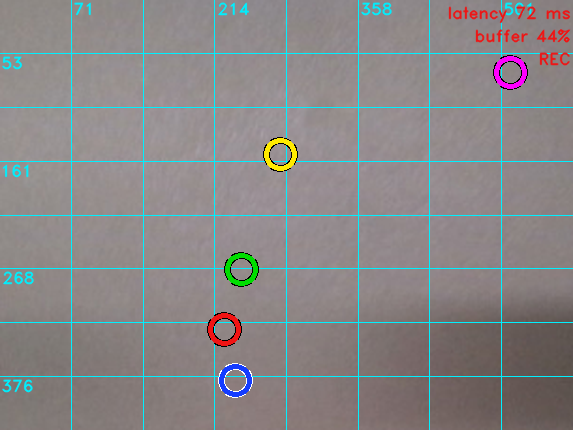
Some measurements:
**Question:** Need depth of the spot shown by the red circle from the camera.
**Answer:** approx. 8 in

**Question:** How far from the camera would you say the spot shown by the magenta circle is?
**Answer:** approx. 7 in

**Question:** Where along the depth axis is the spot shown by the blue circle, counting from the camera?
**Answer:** approx. 8 in

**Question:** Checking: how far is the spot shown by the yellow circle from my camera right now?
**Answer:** approx. 8 in

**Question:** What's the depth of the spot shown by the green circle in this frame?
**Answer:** approx. 8 in

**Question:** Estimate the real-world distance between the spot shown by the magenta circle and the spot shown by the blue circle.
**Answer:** approx. 4 in

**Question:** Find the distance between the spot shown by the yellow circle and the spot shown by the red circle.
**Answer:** approx. 2 in

